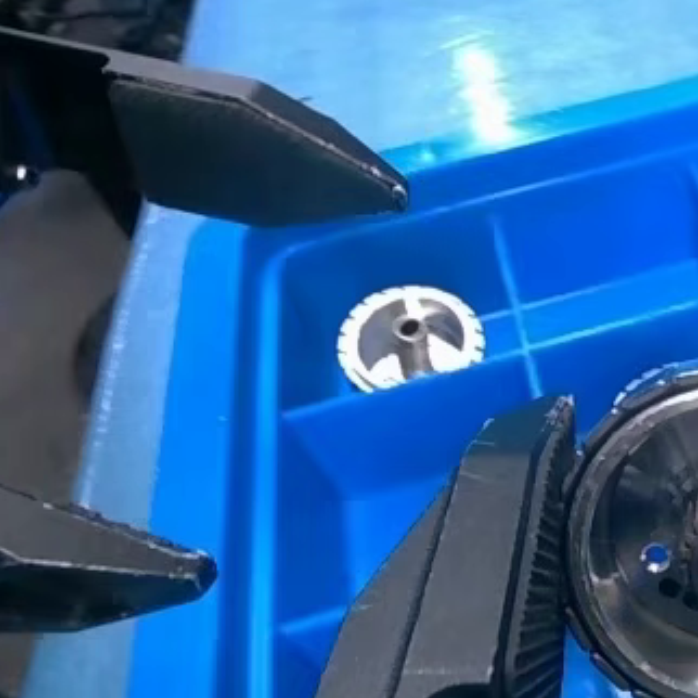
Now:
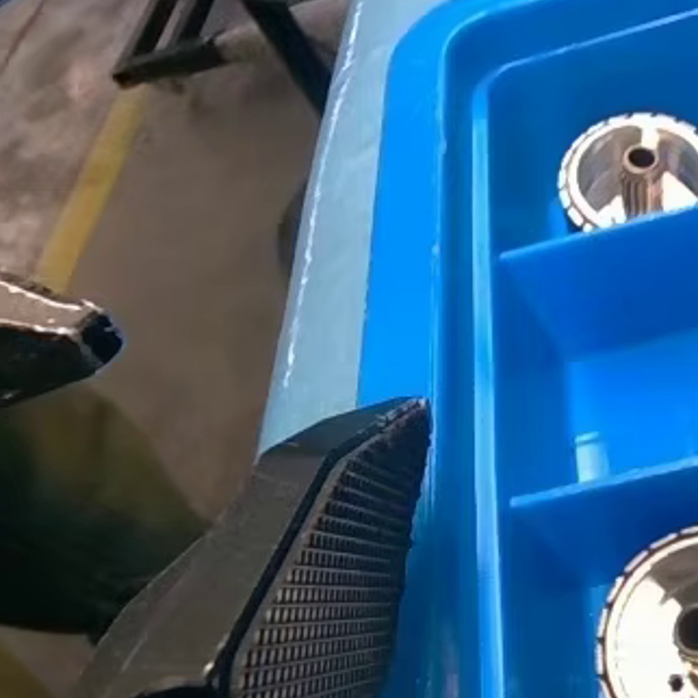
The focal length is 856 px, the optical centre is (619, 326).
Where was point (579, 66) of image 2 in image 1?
[359, 247]
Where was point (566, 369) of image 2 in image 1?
[345, 506]
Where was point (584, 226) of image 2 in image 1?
[360, 384]
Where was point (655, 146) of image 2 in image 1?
[422, 318]
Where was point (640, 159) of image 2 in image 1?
[409, 329]
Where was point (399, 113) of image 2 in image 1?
[196, 293]
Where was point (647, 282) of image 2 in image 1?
[413, 431]
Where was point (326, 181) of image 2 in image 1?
[128, 329]
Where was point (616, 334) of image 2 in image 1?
[390, 474]
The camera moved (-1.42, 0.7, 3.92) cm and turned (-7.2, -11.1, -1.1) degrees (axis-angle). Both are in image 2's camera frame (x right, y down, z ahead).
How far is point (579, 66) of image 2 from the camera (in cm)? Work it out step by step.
In image 1: (359, 247)
Lens distortion: small
Without the rotation = (359, 247) rotated by (7.2, 11.1, 1.1) degrees = (532, 138)
Shift in y = 138 - 66 = 72 px
Pixels from centre = 138 - 326 = -188 px
Depth = (focal length × move down - pixels from centre × move ahead) / shift = (856 × 0.7 - (-188) × 3.92) / 72 = (599.2 - (-736.96)) / 72 = 1336.16 / 72 = 18.6 cm
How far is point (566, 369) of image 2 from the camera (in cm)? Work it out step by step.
In image 1: (345, 506)
Lens distortion: small
Without the rotation = (345, 506) rotated by (7.2, 11.1, 1.1) degrees = (520, 387)
Shift in x = 520 - 566 = -46 px
Pixels from centre = 520 - 619 = -99 px
Depth = (focal length × move right - pixels from centre × move ahead) / shift = (856 × (-1.42) - (-99) × 3.92) / (-46) = (-1215.52 - (-388.08)) / (-46) = -827.44 / (-46) = 18.0 cm
